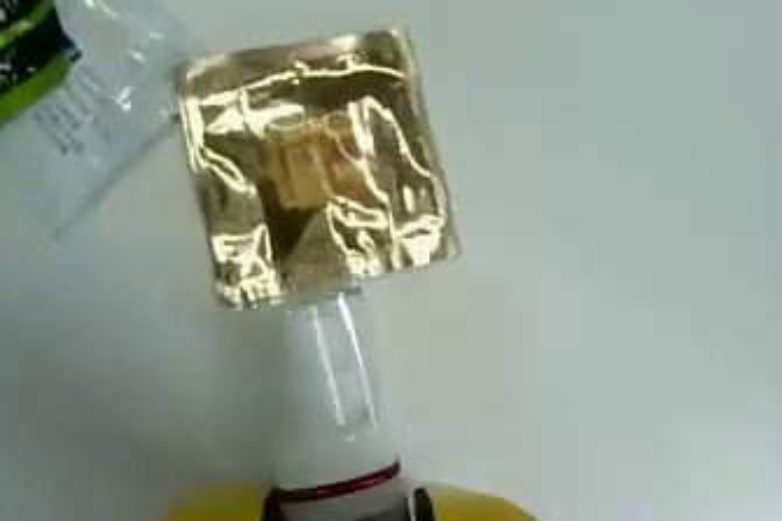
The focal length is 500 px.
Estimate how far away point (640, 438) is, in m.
0.140
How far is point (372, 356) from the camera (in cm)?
12.7
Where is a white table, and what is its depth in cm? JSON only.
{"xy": [657, 178], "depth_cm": 13.9}
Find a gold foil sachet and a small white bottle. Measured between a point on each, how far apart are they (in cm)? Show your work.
Gold foil sachet: at (309, 171), depth ≈ 12.4 cm
Small white bottle: at (323, 388), depth ≈ 12.4 cm
Difference in the image plane ≈ 5.5 cm
Depth difference = 12.4 - 12.4 = 0.0 cm
Distance = √(difference in the image plane² + depth difference²) = √(5.5² + 0.0²) = 5.5 cm
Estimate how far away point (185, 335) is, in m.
0.121
